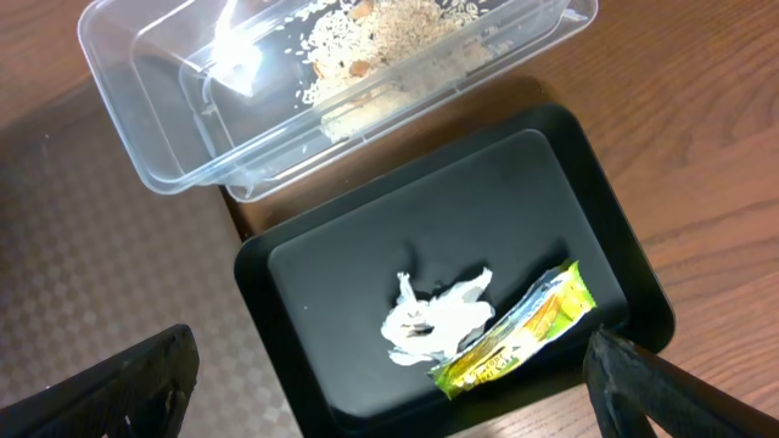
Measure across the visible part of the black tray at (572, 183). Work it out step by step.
Real size ~ 27.8 cm
Edges: (274, 369), (625, 217)
Size in the image = sqrt((625 - 274)**2 + (369 - 217)**2) = 382 px
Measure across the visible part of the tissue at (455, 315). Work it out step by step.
Real size ~ 8.3 cm
Edges: (384, 321), (495, 313)
Size in the image = sqrt((495 - 384)**2 + (321 - 313)**2) = 111 px
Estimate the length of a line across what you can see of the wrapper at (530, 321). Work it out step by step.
Real size ~ 13.4 cm
Edges: (444, 393), (583, 279)
Size in the image = sqrt((583 - 444)**2 + (393 - 279)**2) = 180 px
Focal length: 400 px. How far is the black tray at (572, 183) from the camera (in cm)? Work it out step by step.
Depth = focal length * real size / size in the image = 400 * 27.8 / 382 = 29.1 cm
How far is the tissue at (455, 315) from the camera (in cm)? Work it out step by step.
Depth = focal length * real size / size in the image = 400 * 8.3 / 111 = 29.9 cm
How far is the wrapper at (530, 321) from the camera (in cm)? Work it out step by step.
Depth = focal length * real size / size in the image = 400 * 13.4 / 180 = 29.8 cm
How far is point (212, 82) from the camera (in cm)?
34.1
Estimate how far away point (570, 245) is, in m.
0.301
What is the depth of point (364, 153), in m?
0.324
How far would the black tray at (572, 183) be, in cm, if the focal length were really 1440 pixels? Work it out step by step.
Depth = focal length * real size / size in the image = 1440 * 27.8 / 382 = 104.8 cm
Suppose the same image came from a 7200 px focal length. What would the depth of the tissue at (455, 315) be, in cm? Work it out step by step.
Depth = focal length * real size / size in the image = 7200 * 8.3 / 111 = 538.4 cm
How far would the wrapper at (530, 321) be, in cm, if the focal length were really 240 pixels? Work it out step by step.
Depth = focal length * real size / size in the image = 240 * 13.4 / 180 = 17.9 cm
